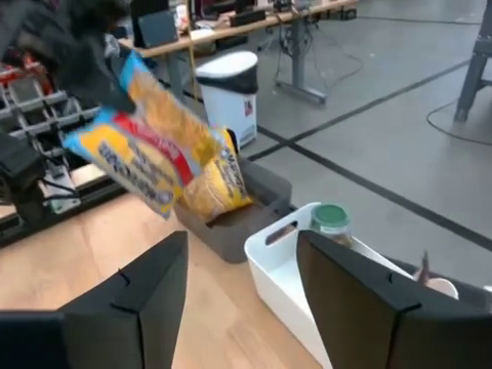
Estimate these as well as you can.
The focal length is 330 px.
Projected onto the approach axis, the distance from the fingertips to the packet at (152, 147) comes to nine inches.
In the left-right direction, the green-lidded jar at (329, 216) is displaced from the claw by five inches to the right.
Along the gripper's pointing direction, the green-lidded jar at (329, 216) lies ahead of the fingertips by ten inches.
